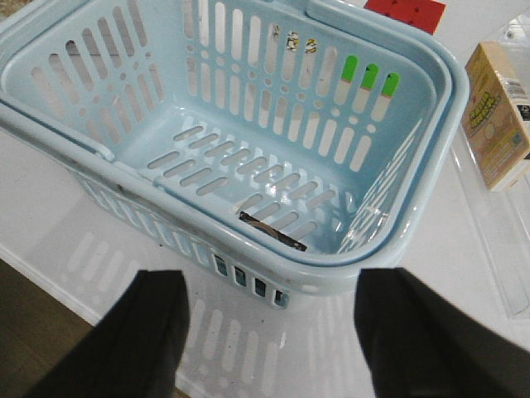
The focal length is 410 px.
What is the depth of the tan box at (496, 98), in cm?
47.6
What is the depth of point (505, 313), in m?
0.393
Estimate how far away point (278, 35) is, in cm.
36.8
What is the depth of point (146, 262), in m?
0.401
